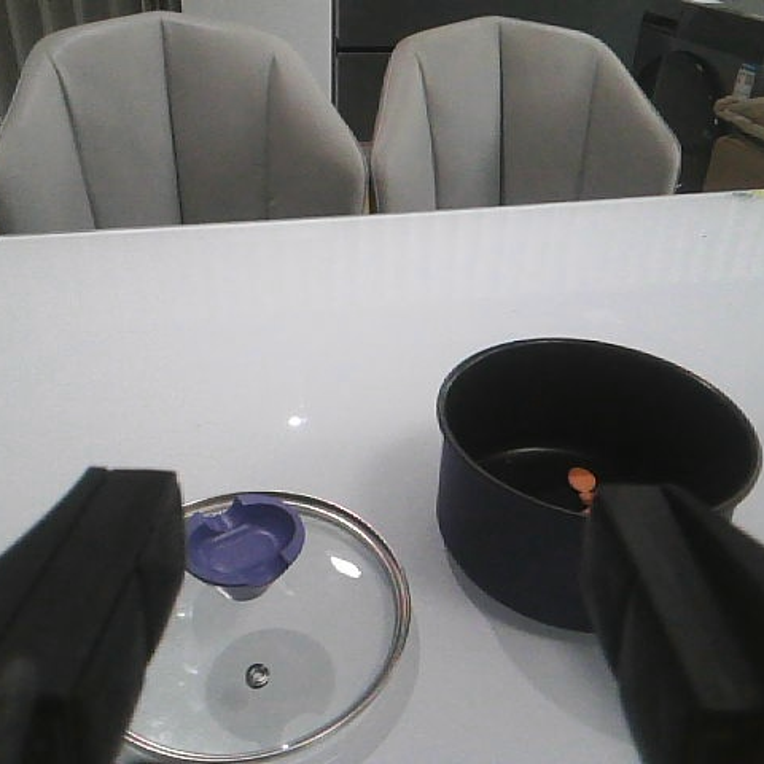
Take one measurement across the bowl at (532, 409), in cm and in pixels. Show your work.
Real size: about 17.8 cm
Edges: (452, 555), (681, 368)
Apparent size = sqrt((681 - 452)^2 + (555 - 368)^2) = 296 px
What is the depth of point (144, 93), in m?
1.06
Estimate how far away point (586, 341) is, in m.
0.50
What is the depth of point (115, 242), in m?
0.83
